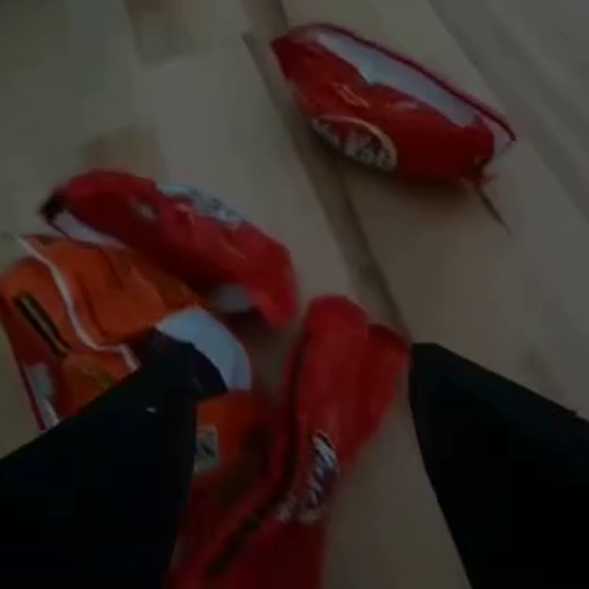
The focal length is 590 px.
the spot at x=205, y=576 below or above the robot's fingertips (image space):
below
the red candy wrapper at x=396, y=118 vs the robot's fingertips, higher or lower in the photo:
higher
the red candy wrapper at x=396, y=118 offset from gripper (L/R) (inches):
right: 1.2
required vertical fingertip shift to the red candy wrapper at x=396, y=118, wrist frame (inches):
up: 1.4
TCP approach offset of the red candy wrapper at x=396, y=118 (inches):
3.1
